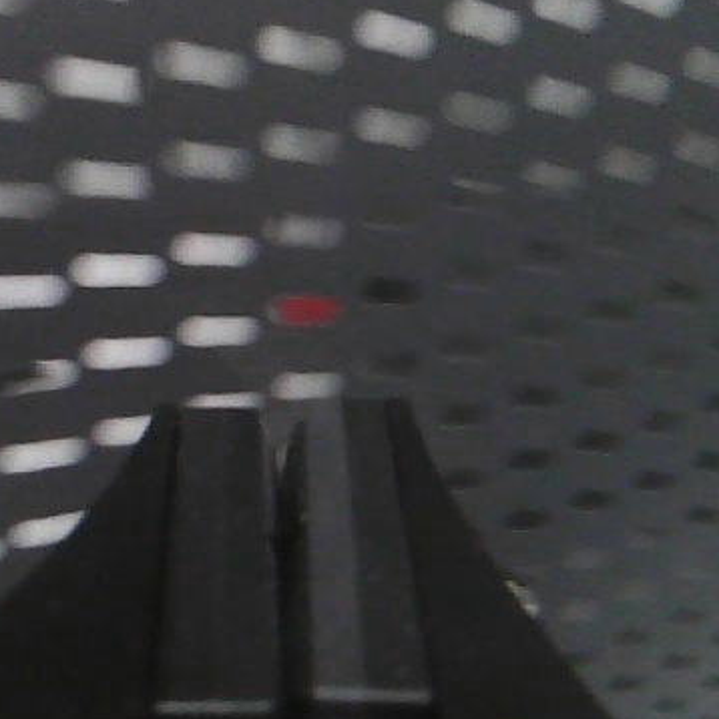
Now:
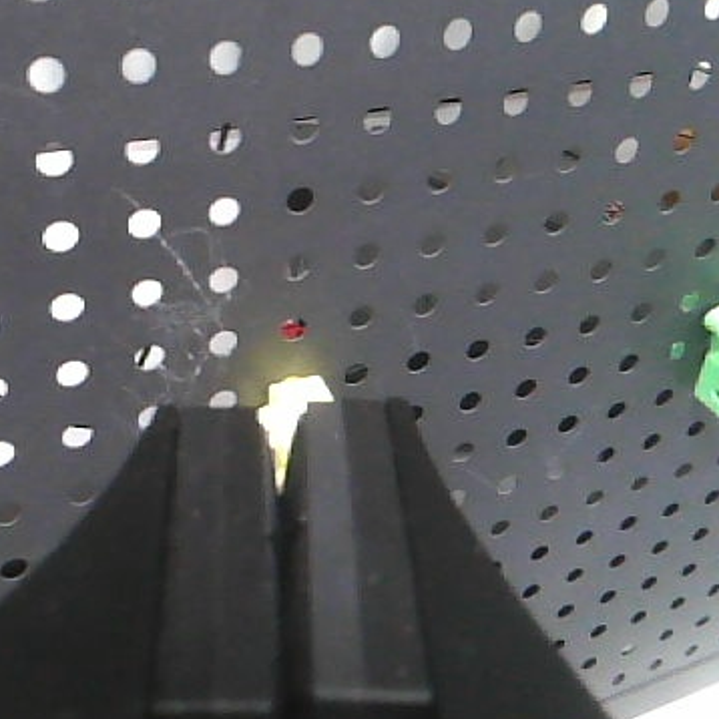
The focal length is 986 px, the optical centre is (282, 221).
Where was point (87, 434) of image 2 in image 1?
hidden
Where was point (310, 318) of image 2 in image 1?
hidden
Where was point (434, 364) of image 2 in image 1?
[540, 456]
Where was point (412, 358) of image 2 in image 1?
[514, 450]
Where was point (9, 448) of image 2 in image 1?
hidden
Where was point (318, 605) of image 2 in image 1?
on the gripper
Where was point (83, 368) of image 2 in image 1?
hidden
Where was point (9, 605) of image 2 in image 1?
on the gripper
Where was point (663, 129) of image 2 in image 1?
out of view
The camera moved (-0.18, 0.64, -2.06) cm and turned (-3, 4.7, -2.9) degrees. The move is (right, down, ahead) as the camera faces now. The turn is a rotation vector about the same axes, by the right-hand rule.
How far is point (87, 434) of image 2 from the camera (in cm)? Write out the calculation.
Same point in image 1: hidden, so can't triangulate
Depth by eye ~ 20.2 cm
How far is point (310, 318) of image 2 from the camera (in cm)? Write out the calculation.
Same point in image 1: hidden, so can't triangulate
Depth by eye ~ 20.9 cm
